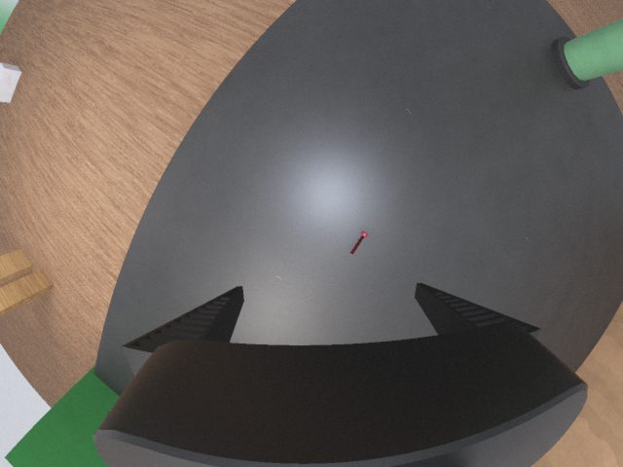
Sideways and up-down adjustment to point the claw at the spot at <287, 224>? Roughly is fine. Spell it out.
four centimetres left, two centimetres up
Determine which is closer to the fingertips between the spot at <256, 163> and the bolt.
the bolt
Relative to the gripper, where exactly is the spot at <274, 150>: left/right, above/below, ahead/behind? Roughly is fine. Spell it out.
five centimetres left, nine centimetres up, fourteen centimetres forward
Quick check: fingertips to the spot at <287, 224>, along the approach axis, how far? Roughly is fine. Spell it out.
fourteen centimetres
